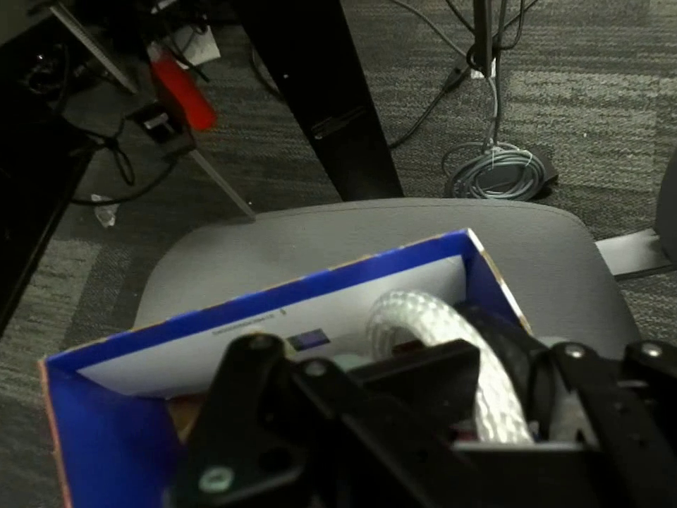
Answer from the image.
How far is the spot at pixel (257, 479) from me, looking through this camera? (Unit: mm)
80 millimetres
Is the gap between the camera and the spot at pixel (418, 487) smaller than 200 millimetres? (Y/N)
Y
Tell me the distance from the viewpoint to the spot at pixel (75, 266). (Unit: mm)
1125 millimetres
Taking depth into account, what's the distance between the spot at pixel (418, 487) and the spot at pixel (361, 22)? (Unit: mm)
1277 millimetres
